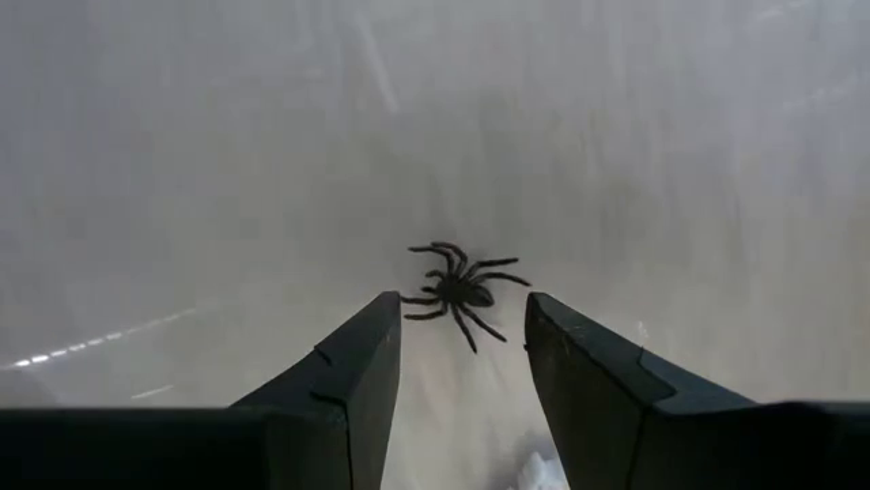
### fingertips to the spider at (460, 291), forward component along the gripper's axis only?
0.016 meters

